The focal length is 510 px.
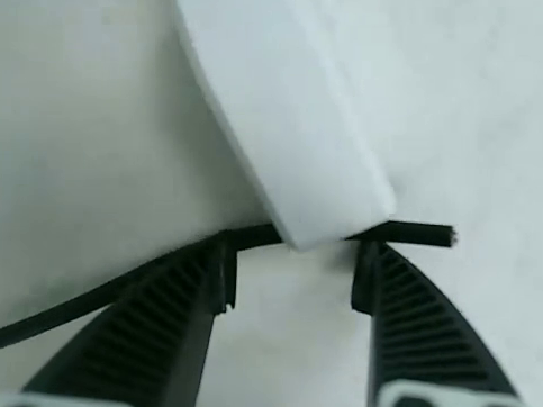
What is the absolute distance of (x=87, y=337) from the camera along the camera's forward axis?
94 mm

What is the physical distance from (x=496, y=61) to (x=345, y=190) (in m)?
0.042

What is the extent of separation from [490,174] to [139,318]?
85 mm

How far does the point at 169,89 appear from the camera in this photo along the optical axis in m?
0.118

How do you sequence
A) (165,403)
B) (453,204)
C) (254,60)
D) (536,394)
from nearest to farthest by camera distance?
(165,403) < (254,60) < (453,204) < (536,394)

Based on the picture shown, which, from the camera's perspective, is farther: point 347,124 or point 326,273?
point 326,273

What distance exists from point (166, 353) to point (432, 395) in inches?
1.78

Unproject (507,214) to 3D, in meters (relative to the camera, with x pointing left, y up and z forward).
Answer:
(-0.057, -0.002, 0.126)

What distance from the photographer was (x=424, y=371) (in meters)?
0.087

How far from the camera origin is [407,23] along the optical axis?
0.352 feet

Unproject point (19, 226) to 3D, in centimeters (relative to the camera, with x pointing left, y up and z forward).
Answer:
(6.8, -0.6, 13.7)

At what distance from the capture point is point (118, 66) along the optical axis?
11.6cm

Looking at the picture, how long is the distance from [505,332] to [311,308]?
0.170 ft

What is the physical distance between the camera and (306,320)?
145mm

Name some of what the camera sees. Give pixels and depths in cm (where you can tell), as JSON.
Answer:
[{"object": "white block", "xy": [280, 98], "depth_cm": 10.8}, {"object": "thin black cord", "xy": [28, 325]}]

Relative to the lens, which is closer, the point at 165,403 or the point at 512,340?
the point at 165,403

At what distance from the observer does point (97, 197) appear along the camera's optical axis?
0.132 meters

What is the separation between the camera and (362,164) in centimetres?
11.4
